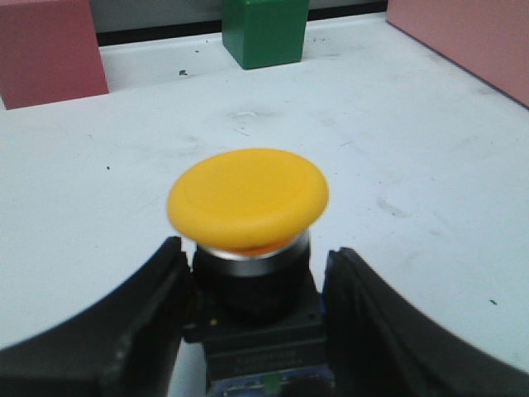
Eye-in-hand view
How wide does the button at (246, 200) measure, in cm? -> About 4 cm across.
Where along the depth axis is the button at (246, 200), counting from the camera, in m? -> It's roughly 0.10 m from the lens.
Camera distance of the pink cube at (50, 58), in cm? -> That's 24 cm.
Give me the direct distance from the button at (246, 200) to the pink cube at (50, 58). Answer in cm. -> Approximately 20 cm.
